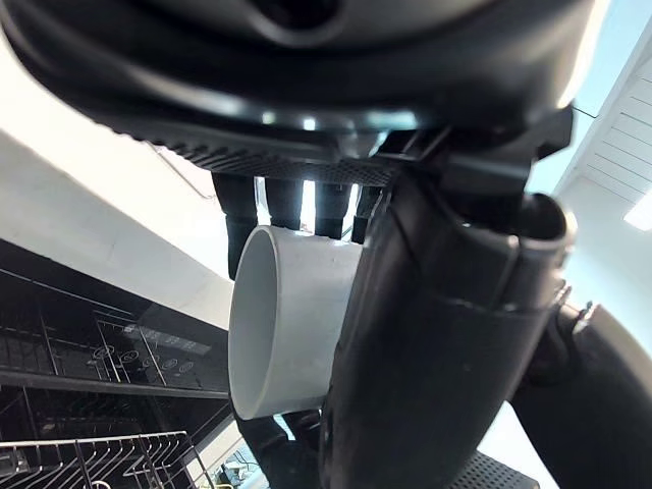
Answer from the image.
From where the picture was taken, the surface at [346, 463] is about 2.7 inches away.
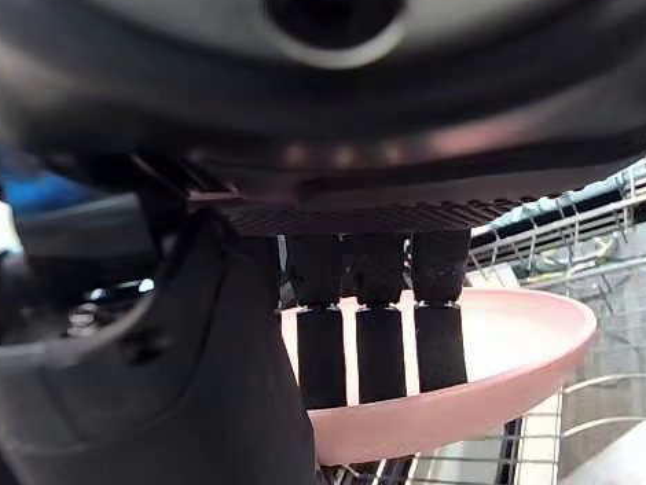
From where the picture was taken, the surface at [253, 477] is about 2.4 inches away.
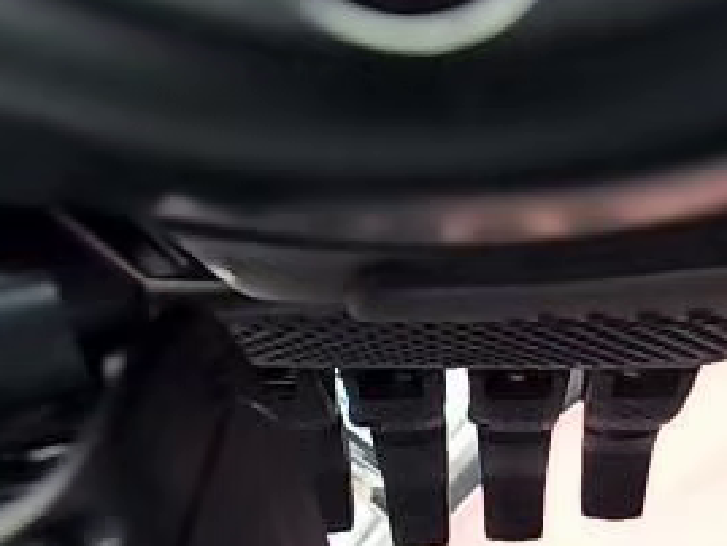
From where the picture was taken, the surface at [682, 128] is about 2.1 inches away.
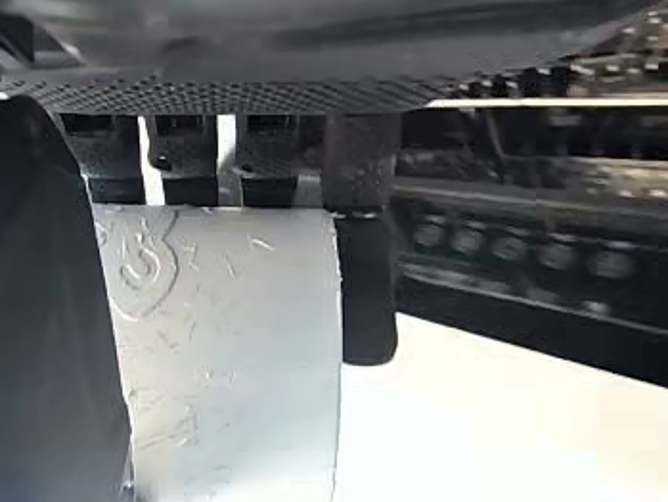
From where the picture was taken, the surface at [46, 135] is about 2.3 inches away.
